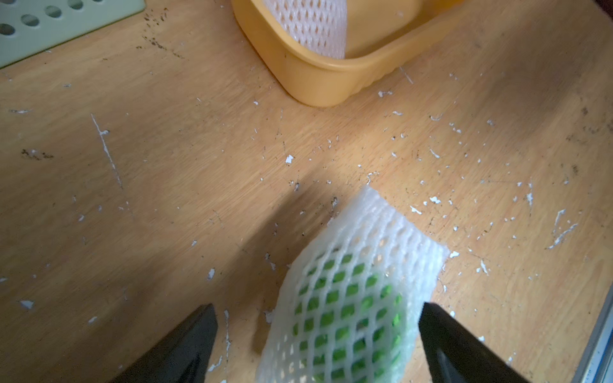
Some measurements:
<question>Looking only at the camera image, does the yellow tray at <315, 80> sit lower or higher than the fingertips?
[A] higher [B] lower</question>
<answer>A</answer>
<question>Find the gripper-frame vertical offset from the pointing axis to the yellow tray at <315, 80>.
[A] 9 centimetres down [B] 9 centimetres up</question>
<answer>B</answer>
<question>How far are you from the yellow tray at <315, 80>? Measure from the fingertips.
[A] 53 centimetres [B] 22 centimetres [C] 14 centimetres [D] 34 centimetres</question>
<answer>C</answer>
